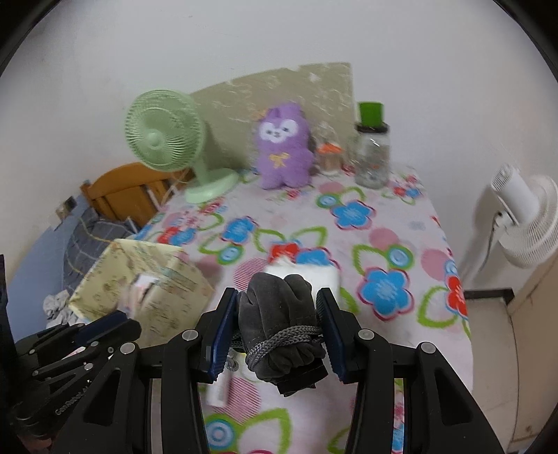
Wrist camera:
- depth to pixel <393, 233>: 32.7 cm
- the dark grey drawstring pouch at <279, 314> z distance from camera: 9.3 cm
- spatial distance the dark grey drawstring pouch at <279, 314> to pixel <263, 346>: 1.7 cm
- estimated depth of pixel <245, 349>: 9.4 cm
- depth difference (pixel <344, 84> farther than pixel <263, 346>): 32.3 cm
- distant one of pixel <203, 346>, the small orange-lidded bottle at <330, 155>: the small orange-lidded bottle at <330, 155>
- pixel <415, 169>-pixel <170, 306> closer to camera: pixel <170, 306>
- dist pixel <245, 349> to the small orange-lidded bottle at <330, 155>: 47.1 cm
